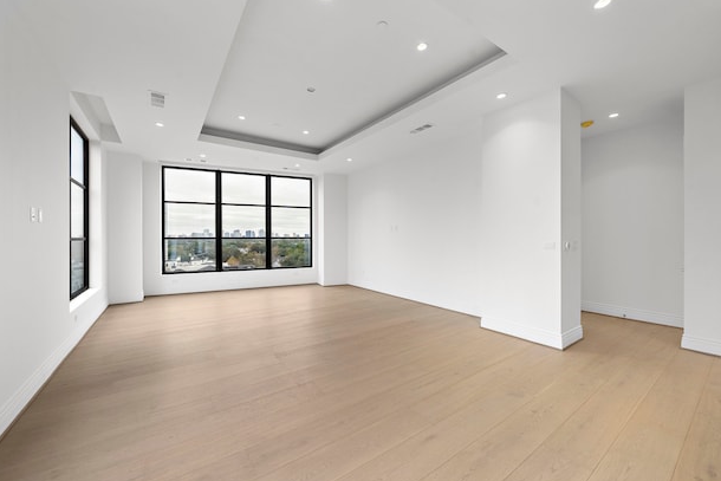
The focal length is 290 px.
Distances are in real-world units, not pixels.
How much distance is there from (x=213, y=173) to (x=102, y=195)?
93.2 inches

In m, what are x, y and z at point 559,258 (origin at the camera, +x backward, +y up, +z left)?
(-3.45, -0.20, -2.29)

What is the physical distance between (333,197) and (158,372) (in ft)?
19.5

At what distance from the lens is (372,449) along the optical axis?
180 cm

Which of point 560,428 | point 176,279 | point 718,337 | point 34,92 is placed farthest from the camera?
point 176,279

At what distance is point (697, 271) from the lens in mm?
3407

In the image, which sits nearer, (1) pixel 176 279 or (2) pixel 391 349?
(2) pixel 391 349

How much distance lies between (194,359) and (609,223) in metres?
6.34

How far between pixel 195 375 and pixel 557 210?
4.22m

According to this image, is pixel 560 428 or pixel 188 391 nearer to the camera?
pixel 560 428

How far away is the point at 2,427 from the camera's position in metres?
1.90

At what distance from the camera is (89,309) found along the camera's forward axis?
4085 mm

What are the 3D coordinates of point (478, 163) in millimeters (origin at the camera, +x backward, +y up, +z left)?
(-4855, 1255, -1914)

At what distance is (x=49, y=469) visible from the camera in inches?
63.3

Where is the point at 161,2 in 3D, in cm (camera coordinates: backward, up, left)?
(-205, 169, 142)

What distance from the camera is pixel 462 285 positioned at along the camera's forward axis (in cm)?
514

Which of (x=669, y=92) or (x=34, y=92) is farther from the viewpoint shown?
(x=669, y=92)

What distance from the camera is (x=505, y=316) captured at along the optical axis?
3.98 metres

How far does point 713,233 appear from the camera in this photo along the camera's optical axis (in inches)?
130

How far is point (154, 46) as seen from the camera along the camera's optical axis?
8.31 ft

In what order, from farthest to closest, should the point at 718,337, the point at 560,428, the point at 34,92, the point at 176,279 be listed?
1. the point at 176,279
2. the point at 718,337
3. the point at 34,92
4. the point at 560,428

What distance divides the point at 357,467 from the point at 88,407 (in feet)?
7.09

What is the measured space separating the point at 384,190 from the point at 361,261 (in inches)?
78.7
